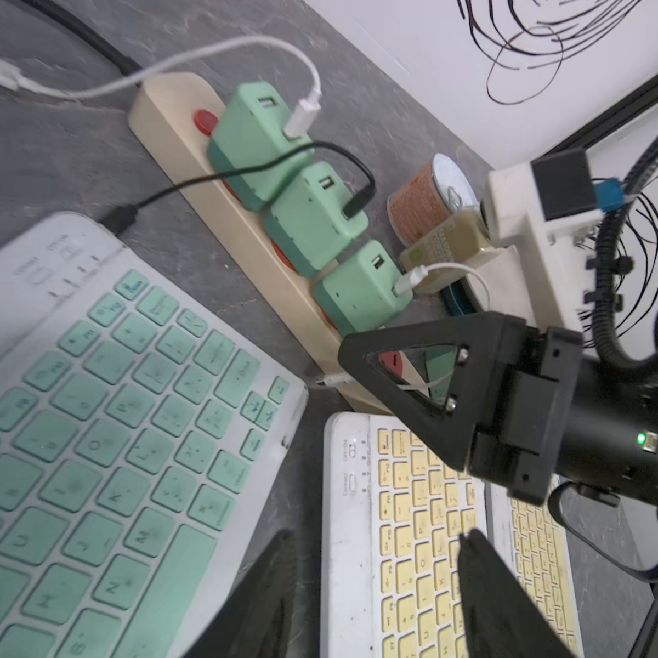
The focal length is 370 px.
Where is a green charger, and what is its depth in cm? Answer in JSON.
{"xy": [312, 231], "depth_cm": 19.6}
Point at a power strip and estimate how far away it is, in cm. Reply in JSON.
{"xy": [173, 94], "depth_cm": 20.2}
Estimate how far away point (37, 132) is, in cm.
17.5
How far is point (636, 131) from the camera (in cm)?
67.3
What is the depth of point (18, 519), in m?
0.128
